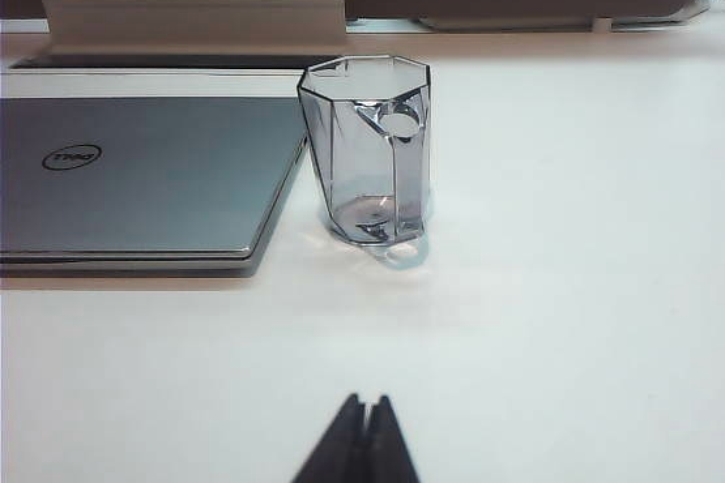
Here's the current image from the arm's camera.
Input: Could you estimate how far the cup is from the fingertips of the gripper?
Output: Approximately 24.2cm
